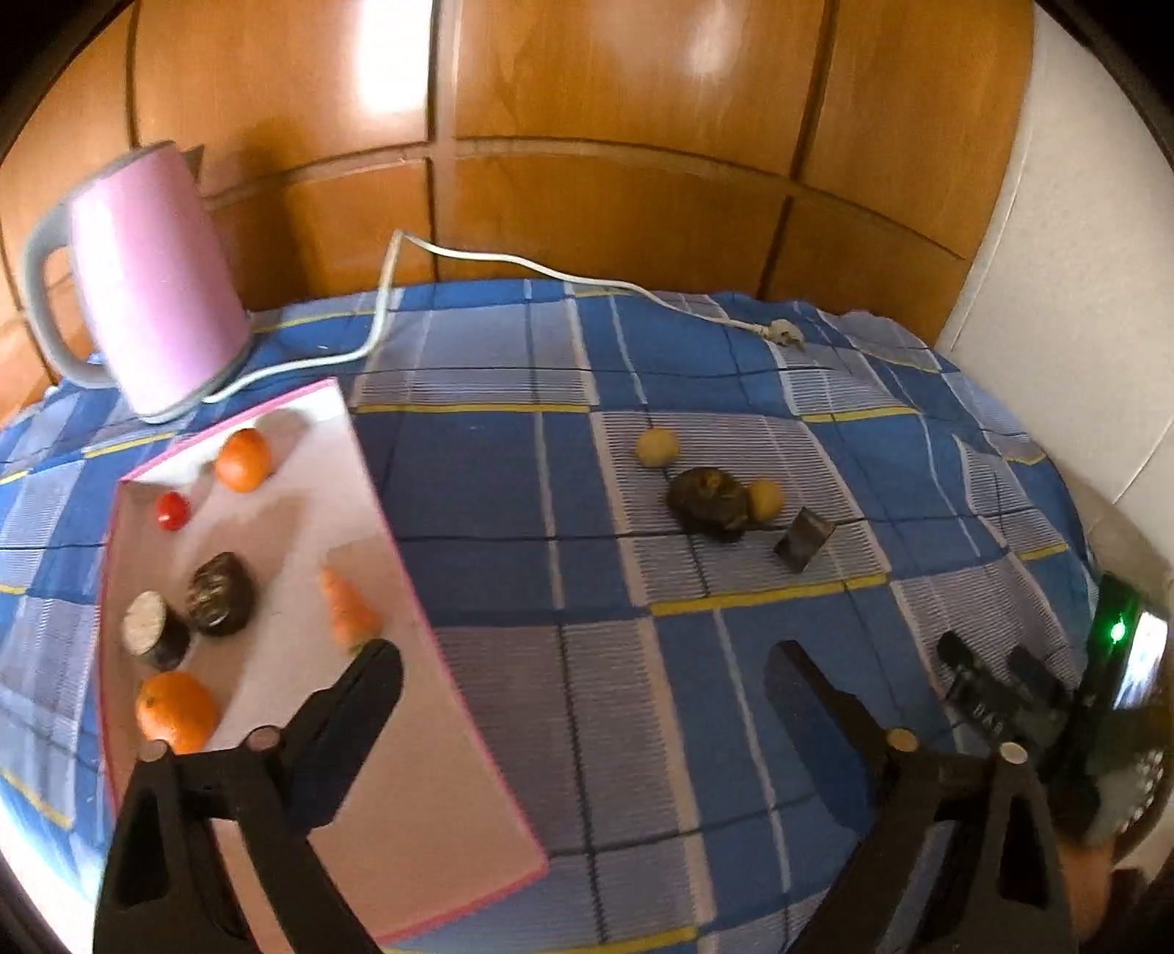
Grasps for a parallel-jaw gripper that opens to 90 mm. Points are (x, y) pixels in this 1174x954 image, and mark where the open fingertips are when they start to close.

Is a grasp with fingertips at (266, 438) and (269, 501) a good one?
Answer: Yes

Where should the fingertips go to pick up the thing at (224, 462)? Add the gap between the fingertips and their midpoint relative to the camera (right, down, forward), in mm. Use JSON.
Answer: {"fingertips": [[205, 487], [299, 456]], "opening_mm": 73, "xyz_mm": [-208, -24, 226]}

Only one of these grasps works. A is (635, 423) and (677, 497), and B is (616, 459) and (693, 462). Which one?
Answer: B

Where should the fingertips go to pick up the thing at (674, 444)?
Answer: [[602, 459], [703, 455]]

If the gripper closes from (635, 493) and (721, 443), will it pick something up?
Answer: No

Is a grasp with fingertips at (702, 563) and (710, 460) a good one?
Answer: Yes

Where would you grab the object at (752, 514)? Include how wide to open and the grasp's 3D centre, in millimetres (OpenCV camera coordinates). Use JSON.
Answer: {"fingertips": [[718, 462], [740, 570]], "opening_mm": 81, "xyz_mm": [85, 0, 253]}

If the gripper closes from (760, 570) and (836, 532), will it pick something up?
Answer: Yes

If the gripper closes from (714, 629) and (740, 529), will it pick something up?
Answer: No

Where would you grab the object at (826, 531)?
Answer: [[751, 518], [842, 577]]

